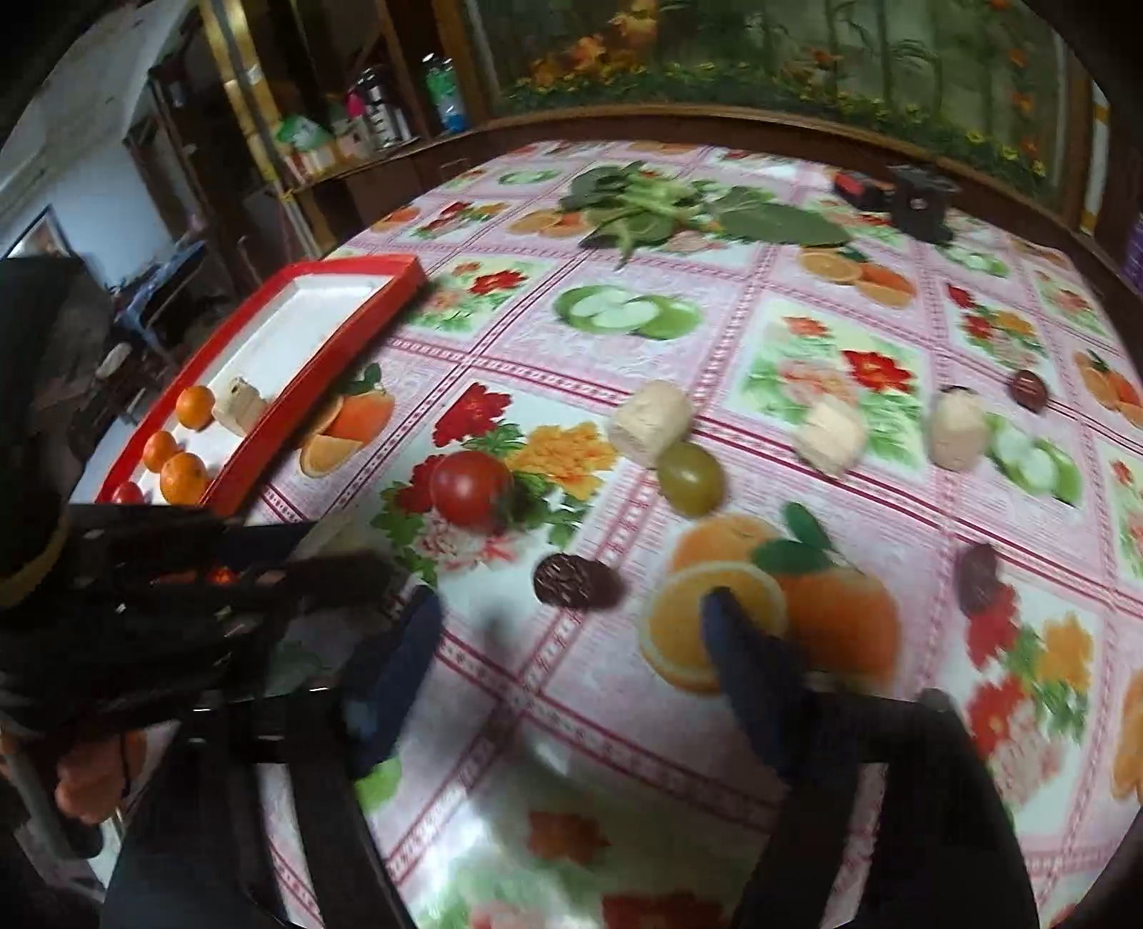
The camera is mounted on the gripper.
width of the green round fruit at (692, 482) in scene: 2.2 cm
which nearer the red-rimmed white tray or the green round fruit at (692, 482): the green round fruit
